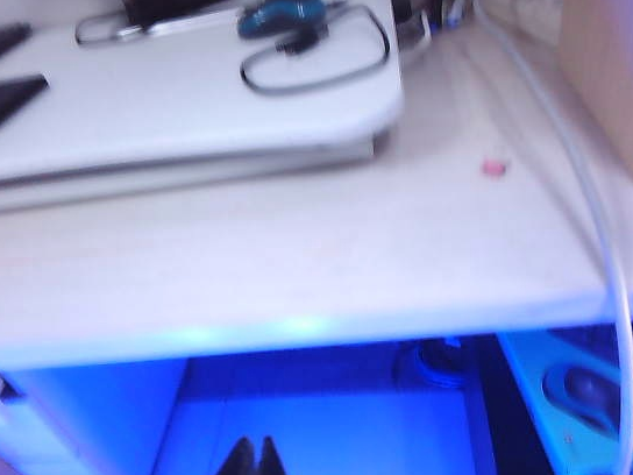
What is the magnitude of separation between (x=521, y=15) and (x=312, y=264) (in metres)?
0.39

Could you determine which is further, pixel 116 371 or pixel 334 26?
pixel 116 371

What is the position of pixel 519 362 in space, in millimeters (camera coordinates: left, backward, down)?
(-217, -572, 134)

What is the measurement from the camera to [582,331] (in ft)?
1.92

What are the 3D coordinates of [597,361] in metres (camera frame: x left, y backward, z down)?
(-0.290, -0.554, 0.128)

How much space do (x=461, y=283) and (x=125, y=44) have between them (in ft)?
1.77

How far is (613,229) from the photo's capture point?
32.4 centimetres

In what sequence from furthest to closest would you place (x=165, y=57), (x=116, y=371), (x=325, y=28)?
1. (x=116, y=371)
2. (x=165, y=57)
3. (x=325, y=28)

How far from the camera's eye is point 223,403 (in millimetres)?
1181

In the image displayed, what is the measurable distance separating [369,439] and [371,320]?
32.33 inches

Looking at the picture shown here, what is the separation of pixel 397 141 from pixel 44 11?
66.4 centimetres

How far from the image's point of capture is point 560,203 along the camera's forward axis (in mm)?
352

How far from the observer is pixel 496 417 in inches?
22.99

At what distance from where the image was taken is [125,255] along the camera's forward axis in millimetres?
406

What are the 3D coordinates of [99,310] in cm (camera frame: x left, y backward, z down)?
(14.9, -36.2, 5.0)

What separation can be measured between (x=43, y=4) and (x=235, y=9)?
360 mm

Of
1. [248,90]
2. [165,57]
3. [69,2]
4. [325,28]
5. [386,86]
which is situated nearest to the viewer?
[386,86]

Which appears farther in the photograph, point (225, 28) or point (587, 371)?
point (225, 28)

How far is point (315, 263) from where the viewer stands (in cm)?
35.5

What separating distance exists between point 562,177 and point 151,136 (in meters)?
0.31

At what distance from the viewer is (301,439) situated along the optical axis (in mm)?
1081

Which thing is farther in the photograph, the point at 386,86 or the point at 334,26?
the point at 334,26

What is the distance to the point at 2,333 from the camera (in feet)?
1.19
